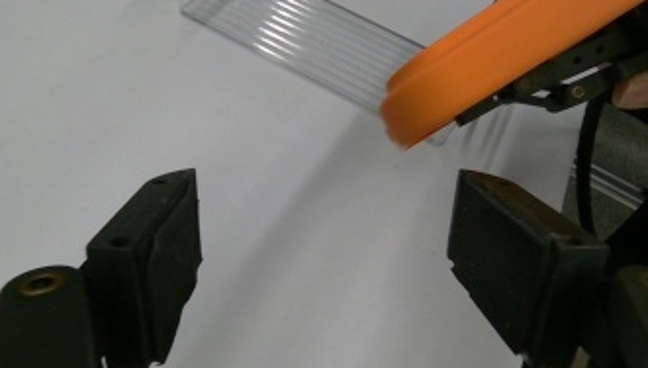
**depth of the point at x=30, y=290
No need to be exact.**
Somewhere near 65 millimeters.

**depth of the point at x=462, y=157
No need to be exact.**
Somewhere near 337 millimeters.

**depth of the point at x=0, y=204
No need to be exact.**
Somewhere near 244 millimeters.

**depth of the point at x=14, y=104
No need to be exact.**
Somewhere near 283 millimeters.

